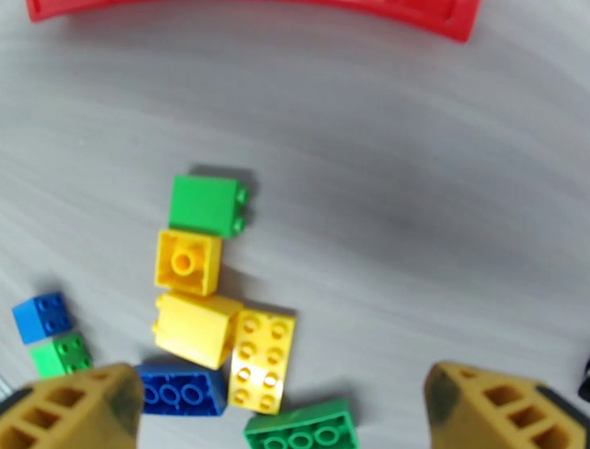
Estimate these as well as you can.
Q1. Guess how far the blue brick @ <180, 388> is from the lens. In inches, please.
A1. 7.1 in

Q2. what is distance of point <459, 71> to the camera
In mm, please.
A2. 179 mm

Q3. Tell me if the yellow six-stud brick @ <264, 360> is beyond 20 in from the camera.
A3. no

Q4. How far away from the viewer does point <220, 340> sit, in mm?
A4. 163 mm

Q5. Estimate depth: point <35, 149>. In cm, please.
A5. 21.5 cm

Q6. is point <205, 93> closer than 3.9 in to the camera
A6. no

